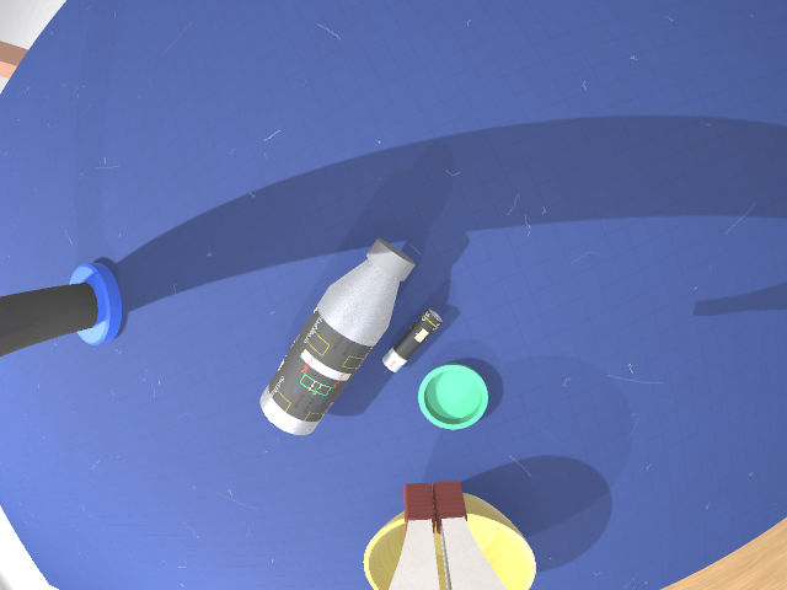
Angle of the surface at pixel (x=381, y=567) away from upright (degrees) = 19
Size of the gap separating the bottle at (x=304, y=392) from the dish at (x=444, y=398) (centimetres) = 4.3
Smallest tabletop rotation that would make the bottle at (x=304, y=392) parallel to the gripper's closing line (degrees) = 53
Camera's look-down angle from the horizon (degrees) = 76
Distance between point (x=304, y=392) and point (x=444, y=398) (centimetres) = 10.2
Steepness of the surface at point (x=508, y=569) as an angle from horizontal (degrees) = 66
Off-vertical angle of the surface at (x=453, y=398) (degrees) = 90
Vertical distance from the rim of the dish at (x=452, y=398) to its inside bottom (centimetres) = 0.8
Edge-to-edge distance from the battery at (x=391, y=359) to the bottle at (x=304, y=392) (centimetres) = 1.2
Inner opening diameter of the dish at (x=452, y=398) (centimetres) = 4.2
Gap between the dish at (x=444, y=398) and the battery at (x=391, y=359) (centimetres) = 1.7
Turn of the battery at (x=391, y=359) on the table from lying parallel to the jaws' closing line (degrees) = 47
